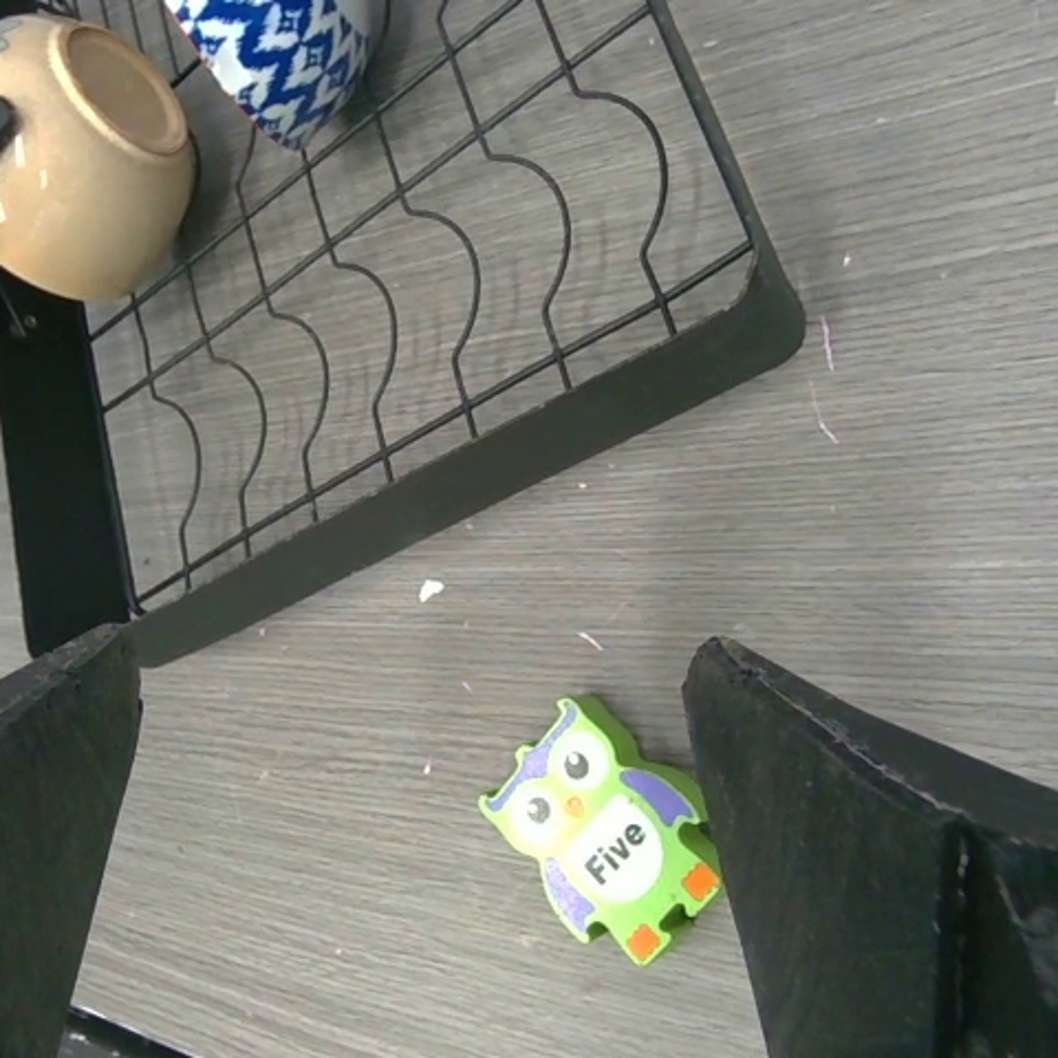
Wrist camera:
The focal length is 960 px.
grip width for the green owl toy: 6.8 cm.
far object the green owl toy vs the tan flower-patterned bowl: The tan flower-patterned bowl.
